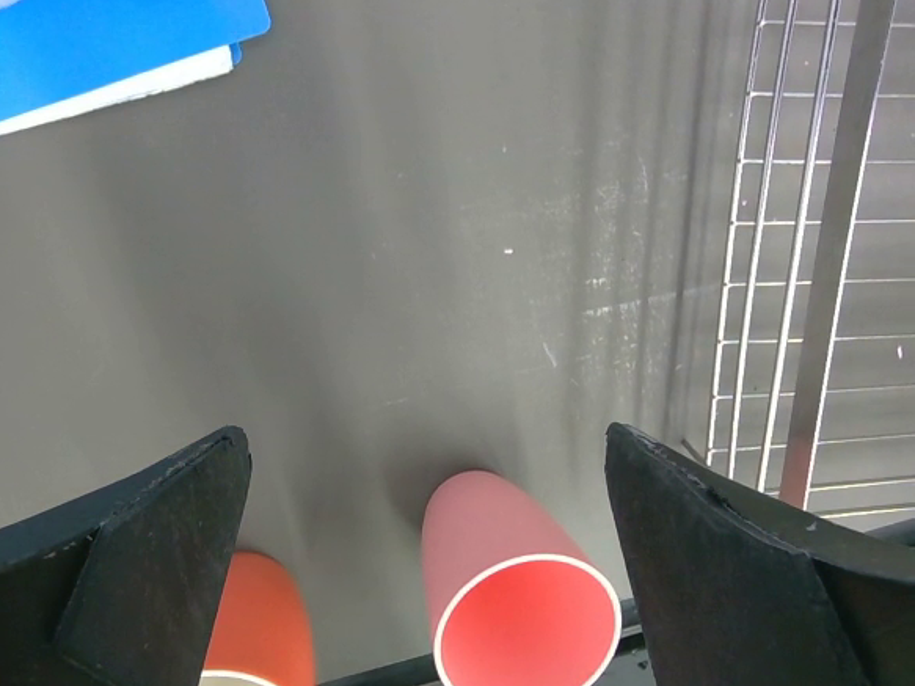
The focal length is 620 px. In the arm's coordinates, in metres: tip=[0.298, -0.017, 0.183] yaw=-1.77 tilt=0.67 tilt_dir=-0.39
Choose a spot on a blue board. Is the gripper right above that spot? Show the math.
Blue board: at (69, 40)
Going straight down, the gripper lands at: (380, 331)
Error right in the picture ≈ -0.128 m
Error up in the picture ≈ 0.130 m
Picture right, in the arm's axes = (cos(yaw), sin(yaw)) = (cos(-1.77), sin(-1.77)) = (-0.198, -0.980)
Picture up, in the arm's axes = (-sin(yaw), cos(yaw)) = (0.980, -0.198)
Move = error right × picture right + error up × picture up = -0.128 × (-0.198, -0.980) + 0.130 × (0.980, -0.198) = (0.153, 0.100) m
New position = tip + move = (0.298, -0.017) + (0.153, 0.100) = (0.451, 0.083) m
Length of the move = √(0.153² + 0.100²) = 0.183 m
Lined up (within 0.02 m)? 0.183 ≥ 0.02, so no
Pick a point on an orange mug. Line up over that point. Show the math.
Orange mug: at (258, 678)
Going straight down, the gripper lands at: (380, 331)
Error right in the picture ≈ -0.055 m
Error up in the picture ≈ -0.119 m
Picture right, in the arm's axes = (cos(yaw), sin(yaw)) = (cos(-1.77), sin(-1.77)) = (-0.198, -0.980)
Picture up, in the arm's axes = (-sin(yaw), cos(yaw)) = (0.980, -0.198)
Move = error right × picture right + error up × picture up = -0.055 × (-0.198, -0.980) + (-0.119) × (0.980, -0.198) = (-0.106, 0.077) m
New position = tip + move = (0.298, -0.017) + (-0.106, 0.077) = (0.192, 0.060) m
Length of the move = √((-0.106)² + 0.077²) = 0.131 m
Lined up before moving (within 0.02 m)? 0.131 ≥ 0.02, so no
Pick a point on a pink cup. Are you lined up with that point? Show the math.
Pink cup: at (526, 616)
Going straight down, the gripper lands at: (380, 331)
Error right in the picture ≈ 0.064 m
Error up in the picture ≈ -0.131 m
Picture right, in the arm's axes = (cos(yaw), sin(yaw)) = (cos(-1.77), sin(-1.77)) = (-0.198, -0.980)
Picture up, in the arm's axes = (-sin(yaw), cos(yaw)) = (0.980, -0.198)
Move = error right × picture right + error up × picture up = 0.064 × (-0.198, -0.980) + (-0.131) × (0.980, -0.198) = (-0.141, -0.037) m
New position = tip + move = (0.298, -0.017) + (-0.141, -0.037) = (0.157, -0.054) m
Length of the move = √((-0.141)² + (-0.037)²) = 0.146 m
Lined up (within 0.02 m)? 0.146 ≥ 0.02, so no
